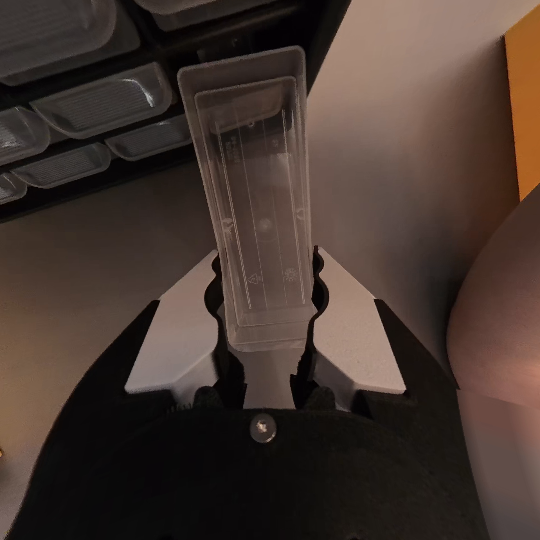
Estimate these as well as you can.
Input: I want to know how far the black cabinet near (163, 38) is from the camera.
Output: 8.5 cm
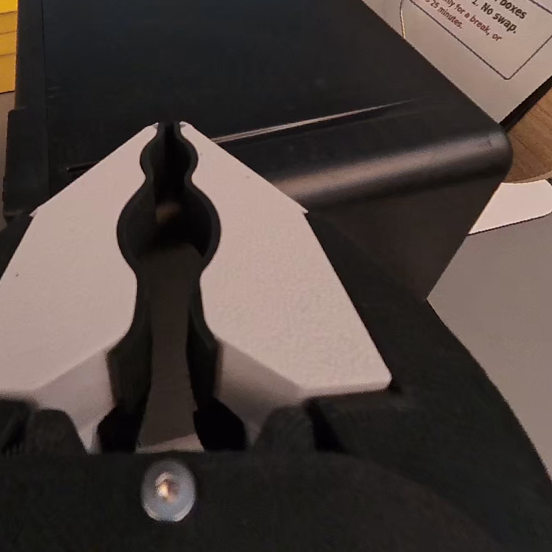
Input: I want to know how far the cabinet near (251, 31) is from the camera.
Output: 18.4 cm
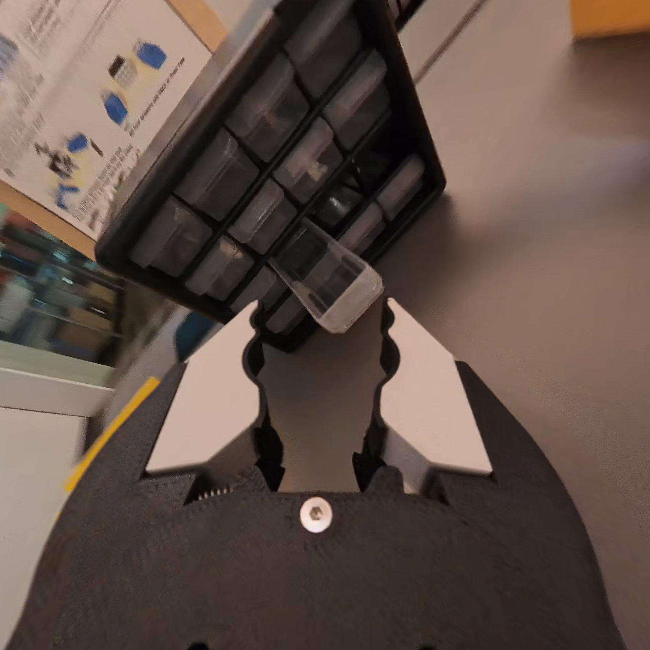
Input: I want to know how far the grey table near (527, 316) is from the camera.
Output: 20.8 cm
